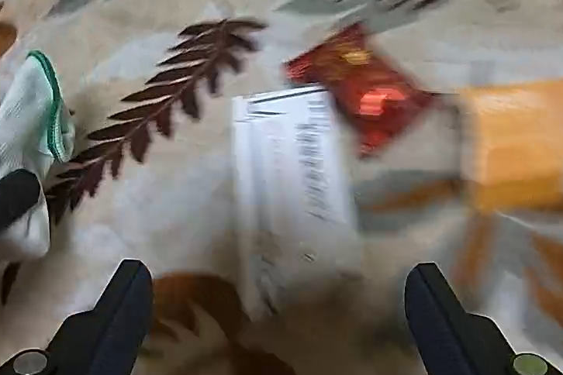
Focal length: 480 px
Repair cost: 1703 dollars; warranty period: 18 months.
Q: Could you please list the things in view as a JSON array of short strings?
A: ["white packet with printed text", "shiny red wrapped item", "orange-yellow object", "white fabric item with green trim", "leaf-patterned fabric", "two dark gripper fingers"]
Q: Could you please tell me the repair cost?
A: 1703 dollars
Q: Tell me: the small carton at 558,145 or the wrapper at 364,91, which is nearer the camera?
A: The small carton.
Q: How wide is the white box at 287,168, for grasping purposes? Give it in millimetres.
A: 58 millimeters.
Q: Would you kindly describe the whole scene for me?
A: A slightly blurry close-up looks down on a cream fabric surface patterned with brown, grey and orange leaves. Several small items lie on it, including a white printed packet, a shiny red wrapped item and an orange-yellow object, with a green-trimmed white fabric item at the left. Two dark gripper fingers reach in from the bottom.
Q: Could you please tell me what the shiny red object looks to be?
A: It looks like a small item in a shiny red wrapper, possibly a sweet.
